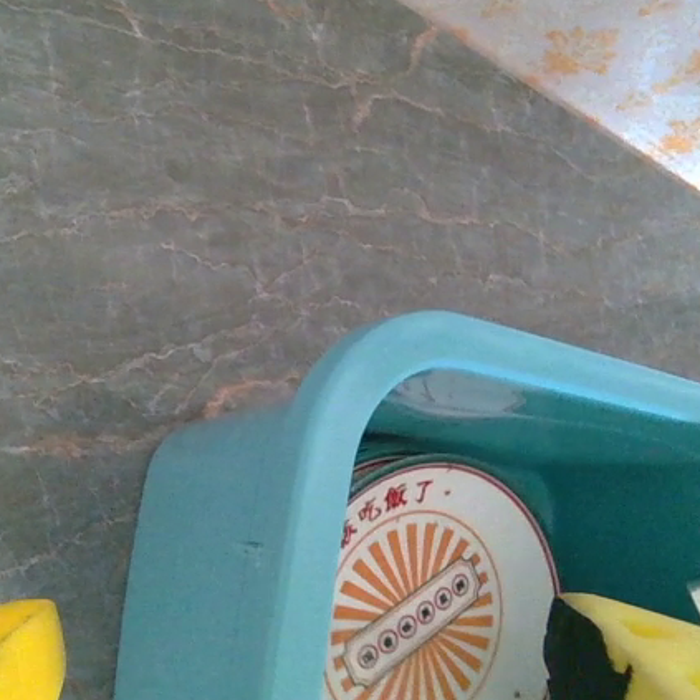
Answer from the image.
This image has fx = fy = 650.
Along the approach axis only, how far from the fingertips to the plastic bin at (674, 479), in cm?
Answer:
24.5 cm.
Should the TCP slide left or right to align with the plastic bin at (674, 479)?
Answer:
Right.
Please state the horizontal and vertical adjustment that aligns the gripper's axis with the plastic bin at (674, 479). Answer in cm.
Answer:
Right by 21.3 cm, then down by 13.6 cm.
